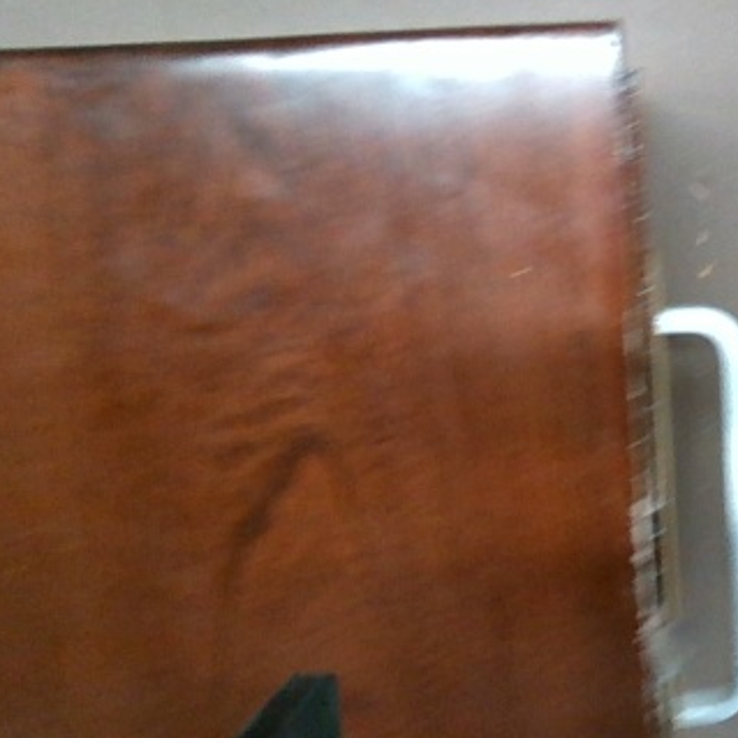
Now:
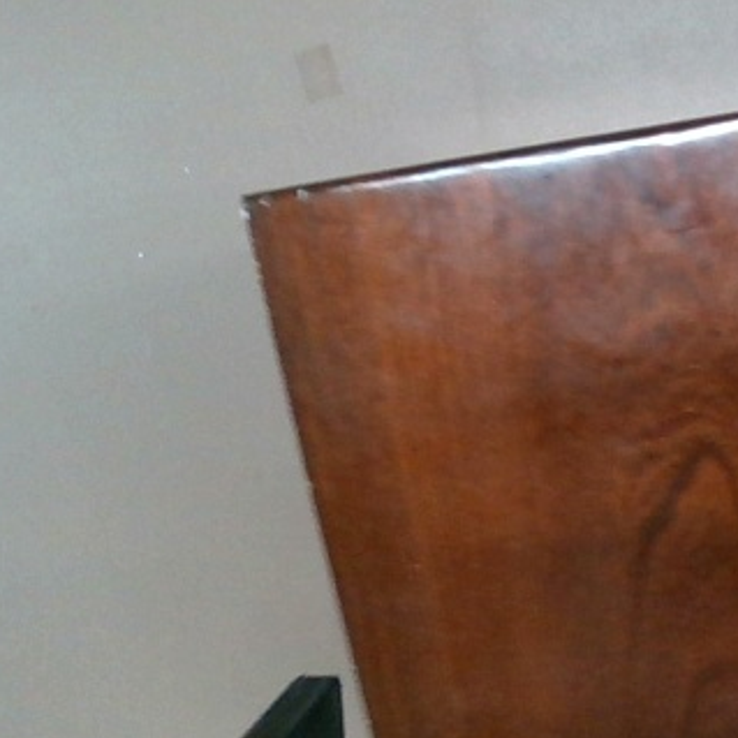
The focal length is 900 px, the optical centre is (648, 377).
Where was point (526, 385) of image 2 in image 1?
[83, 349]
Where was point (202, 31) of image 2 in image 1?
out of view
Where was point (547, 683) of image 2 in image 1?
[111, 720]
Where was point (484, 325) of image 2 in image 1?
[28, 268]
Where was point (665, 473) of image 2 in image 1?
[259, 469]
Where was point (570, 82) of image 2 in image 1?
[278, 9]
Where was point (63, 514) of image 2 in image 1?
out of view
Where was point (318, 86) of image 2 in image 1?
out of view
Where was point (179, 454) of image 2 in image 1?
out of view
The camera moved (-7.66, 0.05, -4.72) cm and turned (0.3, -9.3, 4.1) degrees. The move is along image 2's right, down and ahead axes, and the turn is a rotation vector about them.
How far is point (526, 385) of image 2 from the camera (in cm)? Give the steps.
In image 1: (83, 349)
Lens distortion: small
With the camera's turn undone = (83, 349) rotated by (-0.3, 9.3, -4.1) degrees = (269, 388)
Shift in x = 269 − 526 = -257 px
Pixels from centre = 269 − 648 = -379 px
Depth = (focal length × move right − pixels from centre × move ahead) / shift = (900 × (-7.66) − (-379) × (-4.72)) / (-257) = (-6894 − 1788.88) / (-257) = -8682.88 / (-257) = 33.8 cm
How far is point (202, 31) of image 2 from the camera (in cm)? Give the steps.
In image 1: out of view, so can't triangulate
Depth by eye ≈ 53.0 cm
